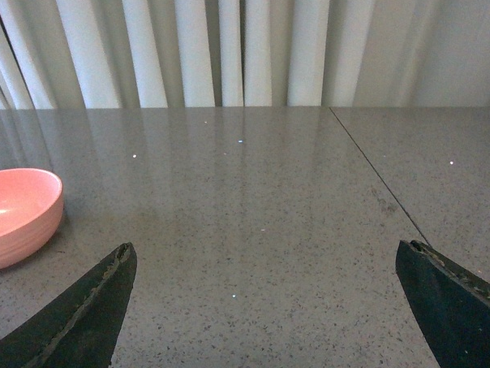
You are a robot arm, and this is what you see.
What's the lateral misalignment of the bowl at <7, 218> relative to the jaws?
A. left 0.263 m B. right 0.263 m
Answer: A
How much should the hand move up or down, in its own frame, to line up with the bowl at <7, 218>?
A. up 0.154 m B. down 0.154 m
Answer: B
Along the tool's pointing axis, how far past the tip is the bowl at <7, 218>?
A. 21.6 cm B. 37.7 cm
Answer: A
